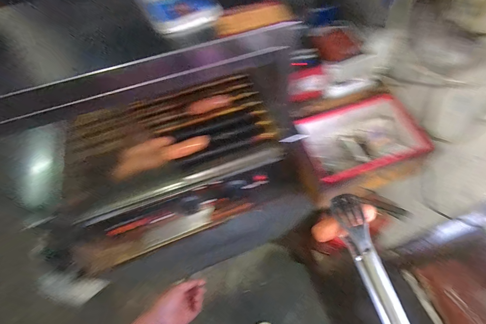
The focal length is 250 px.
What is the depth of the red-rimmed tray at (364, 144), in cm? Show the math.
Endpoints: (307, 154), (413, 119)
True size: about 31.9 cm
Apparent size = sqrt((413 - 307)^2 + (154 - 119)^2) = 112 px
Distance = focal length * true size / apparent size = 250 * 31.9 / 112 = 71.2 cm
